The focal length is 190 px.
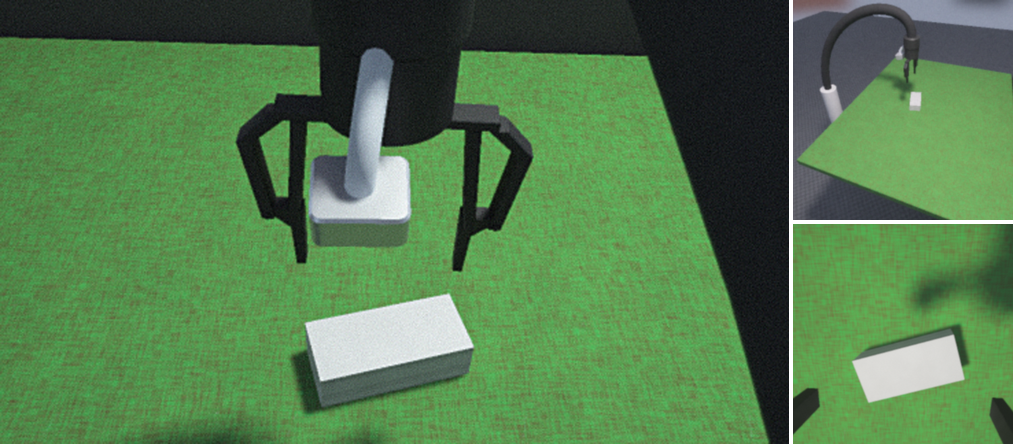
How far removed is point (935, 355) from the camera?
0.209m

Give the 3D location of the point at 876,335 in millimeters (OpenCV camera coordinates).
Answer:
(-32, 2, 248)

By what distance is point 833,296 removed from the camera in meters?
0.245

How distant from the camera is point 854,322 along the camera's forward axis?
248 mm

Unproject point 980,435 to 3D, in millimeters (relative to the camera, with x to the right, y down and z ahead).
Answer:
(114, 148, 261)

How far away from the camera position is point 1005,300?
21.6cm

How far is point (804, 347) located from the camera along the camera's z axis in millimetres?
265

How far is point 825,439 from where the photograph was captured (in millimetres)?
295

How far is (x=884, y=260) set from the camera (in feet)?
0.744

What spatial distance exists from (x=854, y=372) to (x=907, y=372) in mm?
83

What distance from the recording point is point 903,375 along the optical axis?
21.9 centimetres

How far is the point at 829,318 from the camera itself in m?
0.251

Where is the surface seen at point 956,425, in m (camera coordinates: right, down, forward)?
(0.078, 0.132, 0.262)
